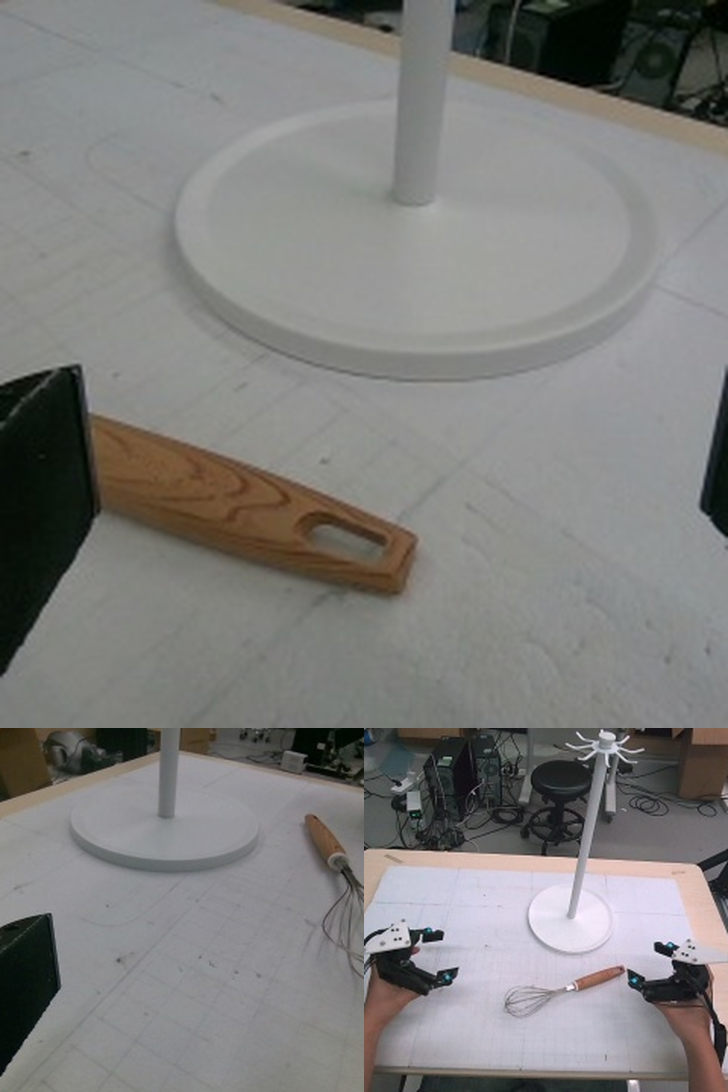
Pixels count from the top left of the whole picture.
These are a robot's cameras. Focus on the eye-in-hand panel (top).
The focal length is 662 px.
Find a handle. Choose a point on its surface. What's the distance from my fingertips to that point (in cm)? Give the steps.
Where the fingertips would meet: at (379, 401), depth ≈ 11.2 cm
Handle: at (247, 508), depth ≈ 16.6 cm
Ahead = object depth − fingertip depth = 16.6 − 11.2 = 5.4 cm
Right of the fingertips ≈ -2.9 cm
Down from the fingertips ≈ 3.0 cm
Total distance = √(ahead² + right² + down²) = √(5.4² + (-2.9)² + 3.0²) = 6.8 cm
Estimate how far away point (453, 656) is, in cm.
15.4
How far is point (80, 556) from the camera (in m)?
0.174
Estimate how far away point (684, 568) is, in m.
0.169
